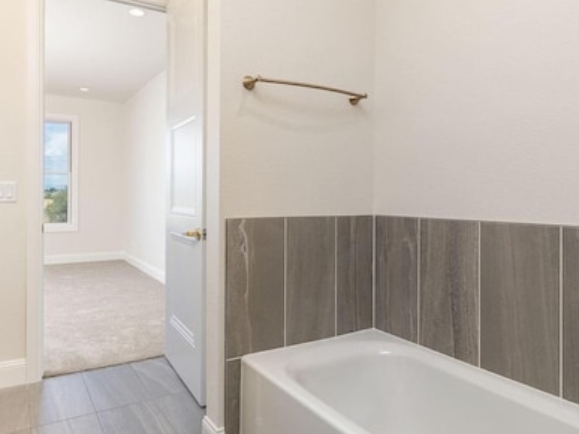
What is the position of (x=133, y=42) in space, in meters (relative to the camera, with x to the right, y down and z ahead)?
(-1.59, -1.77, 3.90)

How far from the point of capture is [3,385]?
212cm

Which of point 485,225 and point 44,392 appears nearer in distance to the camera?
point 485,225

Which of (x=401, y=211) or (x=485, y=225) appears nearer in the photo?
(x=485, y=225)

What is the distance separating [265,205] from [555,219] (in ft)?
3.42

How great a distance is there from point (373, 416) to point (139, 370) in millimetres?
1472

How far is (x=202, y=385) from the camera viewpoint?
79.5 inches

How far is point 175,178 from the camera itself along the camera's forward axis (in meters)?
2.31

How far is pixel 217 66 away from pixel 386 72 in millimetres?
859

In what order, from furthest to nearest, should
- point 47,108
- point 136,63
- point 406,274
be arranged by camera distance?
point 47,108 > point 136,63 > point 406,274

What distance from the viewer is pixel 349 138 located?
198 centimetres

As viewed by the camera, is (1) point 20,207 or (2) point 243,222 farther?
(1) point 20,207

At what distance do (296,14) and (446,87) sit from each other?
0.72m

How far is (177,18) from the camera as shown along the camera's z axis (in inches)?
89.6

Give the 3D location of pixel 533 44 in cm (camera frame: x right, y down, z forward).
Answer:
(84, -60, 146)

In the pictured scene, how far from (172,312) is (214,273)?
937mm

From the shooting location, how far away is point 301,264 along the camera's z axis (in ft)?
5.96

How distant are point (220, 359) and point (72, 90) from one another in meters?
5.41

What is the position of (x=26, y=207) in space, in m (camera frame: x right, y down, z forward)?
(-1.51, -0.06, 2.16)

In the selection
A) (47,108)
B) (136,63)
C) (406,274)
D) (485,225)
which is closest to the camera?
(485,225)

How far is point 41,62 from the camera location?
7.03 ft

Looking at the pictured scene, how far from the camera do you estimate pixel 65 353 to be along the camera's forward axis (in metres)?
2.61

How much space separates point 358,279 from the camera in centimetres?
199
